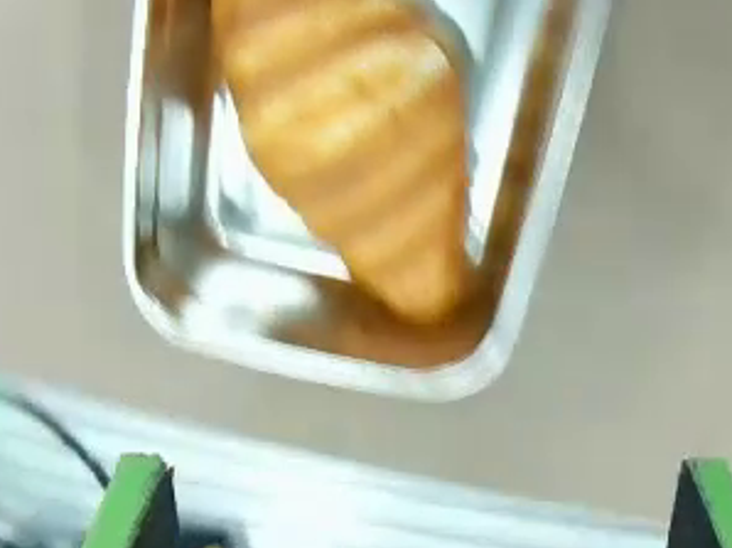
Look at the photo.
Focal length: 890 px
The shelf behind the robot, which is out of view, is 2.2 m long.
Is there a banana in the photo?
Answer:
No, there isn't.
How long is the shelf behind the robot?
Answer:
The shelf behind the robot is 2.2 m long.
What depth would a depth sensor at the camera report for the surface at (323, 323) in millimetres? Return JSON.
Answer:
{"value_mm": 304}
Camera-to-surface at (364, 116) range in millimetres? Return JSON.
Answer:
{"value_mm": 261}
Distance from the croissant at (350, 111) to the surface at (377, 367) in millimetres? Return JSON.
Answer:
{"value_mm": 83}
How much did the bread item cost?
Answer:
The photo can't show what it cost.
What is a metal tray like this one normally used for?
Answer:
It is normally used for holding, serving or carrying food and other small items.
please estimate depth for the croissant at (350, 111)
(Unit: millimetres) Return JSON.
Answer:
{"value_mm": 260}
